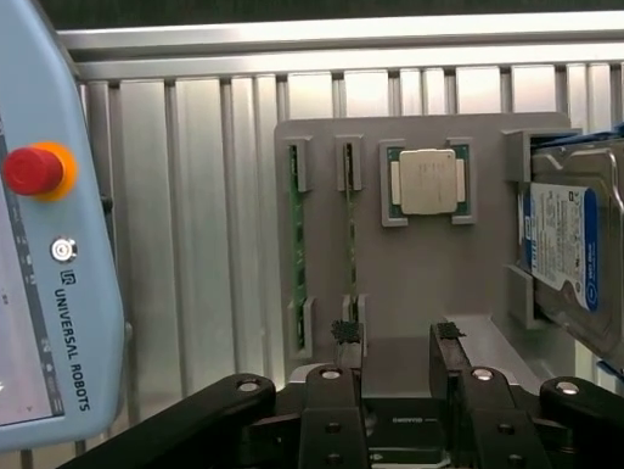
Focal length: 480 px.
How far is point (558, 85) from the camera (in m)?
0.347
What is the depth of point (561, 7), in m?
1.201
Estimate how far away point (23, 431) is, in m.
0.304
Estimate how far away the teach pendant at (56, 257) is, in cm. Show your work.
Physical size ≈ 26.4 cm
Edge pixels: (56, 33), (56, 442)
Apparent size = 442 − 33 = 409 px
Depth = focal length × physical size / apparent size = 480 × 26.4 / 409 = 31.0 cm
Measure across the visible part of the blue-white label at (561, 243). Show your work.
Physical size ≈ 5.7 cm
Edge pixels: (561, 185), (561, 290)
Apparent size = 290 − 185 = 105 px
